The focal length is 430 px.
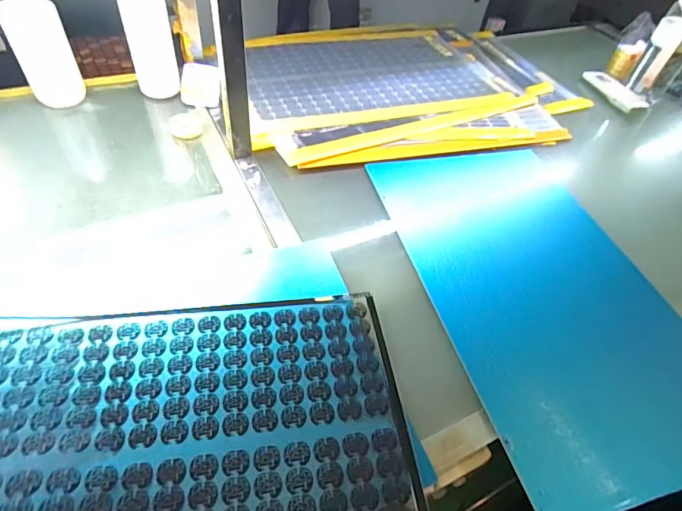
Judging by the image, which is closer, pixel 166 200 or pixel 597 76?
pixel 166 200

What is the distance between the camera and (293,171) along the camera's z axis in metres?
0.640

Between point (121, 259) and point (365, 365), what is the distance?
0.316 m

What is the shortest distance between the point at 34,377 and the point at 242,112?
0.391 m

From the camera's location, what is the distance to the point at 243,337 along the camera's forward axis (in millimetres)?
455

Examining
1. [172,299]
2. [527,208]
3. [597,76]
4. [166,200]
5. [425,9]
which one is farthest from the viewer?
[425,9]

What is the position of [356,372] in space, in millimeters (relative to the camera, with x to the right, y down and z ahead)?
(16, 121, 441)

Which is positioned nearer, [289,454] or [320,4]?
[289,454]

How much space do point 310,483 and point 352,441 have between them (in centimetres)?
5.2

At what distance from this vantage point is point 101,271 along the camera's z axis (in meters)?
0.497

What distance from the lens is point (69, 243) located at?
0.513 metres

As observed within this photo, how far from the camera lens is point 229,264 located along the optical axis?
1.730 feet

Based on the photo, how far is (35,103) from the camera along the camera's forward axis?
26.32 inches

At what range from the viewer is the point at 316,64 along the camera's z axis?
0.834 meters

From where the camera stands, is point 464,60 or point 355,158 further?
point 464,60

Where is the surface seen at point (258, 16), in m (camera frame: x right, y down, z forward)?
(-0.279, -0.813, 1.450)

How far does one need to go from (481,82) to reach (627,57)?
31.0 cm

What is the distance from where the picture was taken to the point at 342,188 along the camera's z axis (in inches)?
25.08

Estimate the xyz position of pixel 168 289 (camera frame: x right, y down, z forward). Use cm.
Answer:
(-20.1, 4.0, 49.7)

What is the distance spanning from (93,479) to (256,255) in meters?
0.278

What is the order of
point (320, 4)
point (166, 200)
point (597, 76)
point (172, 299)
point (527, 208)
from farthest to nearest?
point (320, 4) → point (597, 76) → point (527, 208) → point (166, 200) → point (172, 299)

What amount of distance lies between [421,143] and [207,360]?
475 millimetres

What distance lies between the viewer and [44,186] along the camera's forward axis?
587 mm
